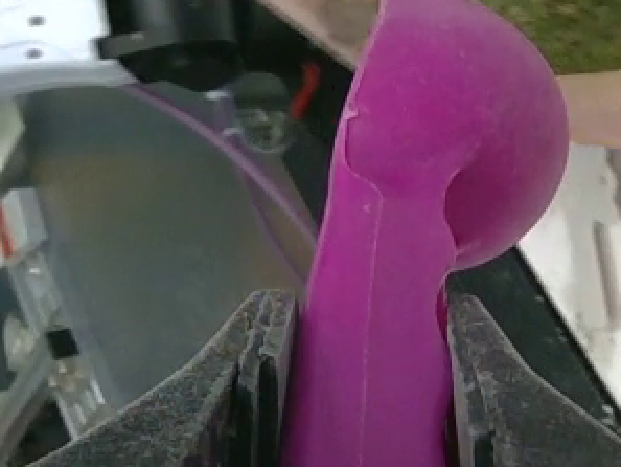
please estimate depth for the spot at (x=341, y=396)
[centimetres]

The camera is 11.7 centimetres from the spot at (x=341, y=396).

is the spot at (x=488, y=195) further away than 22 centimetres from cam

Nope

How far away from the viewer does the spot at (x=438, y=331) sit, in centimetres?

Depth: 12.9 centimetres.

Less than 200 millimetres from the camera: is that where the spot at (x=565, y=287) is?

Nope

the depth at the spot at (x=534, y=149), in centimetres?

About 17.6 centimetres from the camera.

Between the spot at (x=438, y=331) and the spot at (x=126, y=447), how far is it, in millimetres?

About 55 millimetres apart.

